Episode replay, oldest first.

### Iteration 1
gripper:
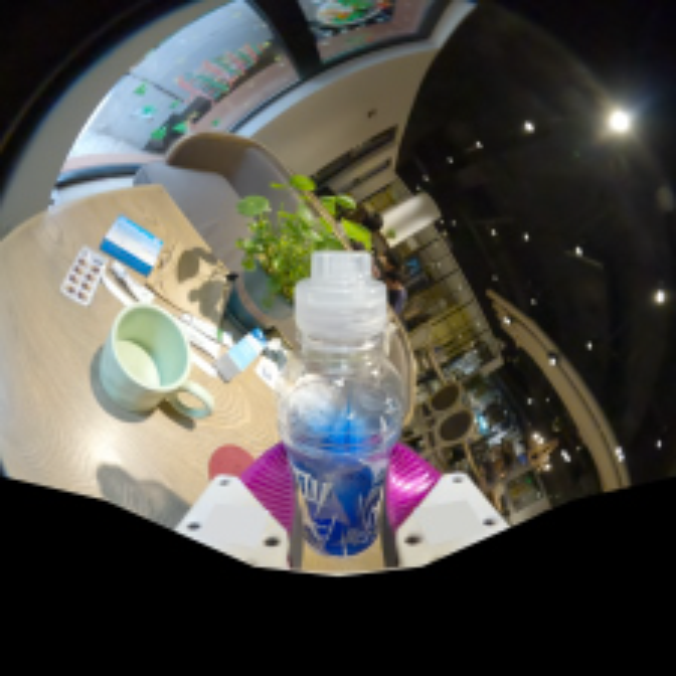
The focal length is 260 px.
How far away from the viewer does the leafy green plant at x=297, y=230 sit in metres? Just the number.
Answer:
0.385
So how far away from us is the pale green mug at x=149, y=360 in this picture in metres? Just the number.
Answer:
0.267

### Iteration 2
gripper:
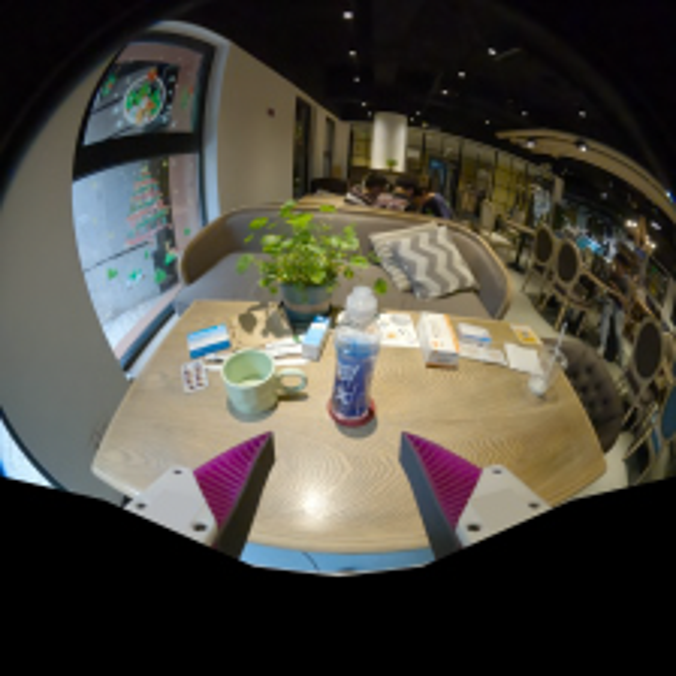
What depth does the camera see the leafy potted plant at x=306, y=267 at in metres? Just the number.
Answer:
0.581
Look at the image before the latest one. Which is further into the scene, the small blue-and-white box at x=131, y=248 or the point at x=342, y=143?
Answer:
point at x=342, y=143
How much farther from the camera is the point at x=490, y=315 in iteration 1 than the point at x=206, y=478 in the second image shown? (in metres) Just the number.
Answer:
5.221
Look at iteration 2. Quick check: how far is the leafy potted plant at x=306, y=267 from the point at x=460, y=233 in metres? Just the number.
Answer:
1.258
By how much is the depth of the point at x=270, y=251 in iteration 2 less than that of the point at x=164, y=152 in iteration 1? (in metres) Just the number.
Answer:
0.347
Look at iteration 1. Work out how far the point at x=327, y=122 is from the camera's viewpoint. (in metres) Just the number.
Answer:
1.711
